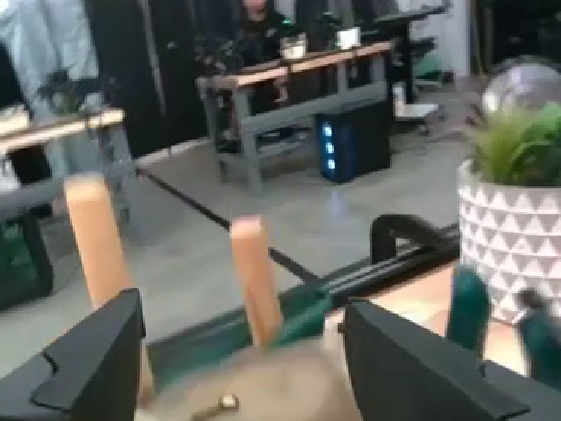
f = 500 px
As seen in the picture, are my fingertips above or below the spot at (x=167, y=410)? above
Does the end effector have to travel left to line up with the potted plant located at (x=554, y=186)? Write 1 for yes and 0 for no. 0
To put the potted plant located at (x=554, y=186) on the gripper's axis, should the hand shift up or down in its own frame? down
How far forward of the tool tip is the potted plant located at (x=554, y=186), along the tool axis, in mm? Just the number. 262
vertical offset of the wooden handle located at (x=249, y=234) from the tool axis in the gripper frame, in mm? down 21
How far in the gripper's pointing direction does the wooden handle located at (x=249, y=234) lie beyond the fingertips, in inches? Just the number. 4.7
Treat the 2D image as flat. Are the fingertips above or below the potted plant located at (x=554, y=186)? below
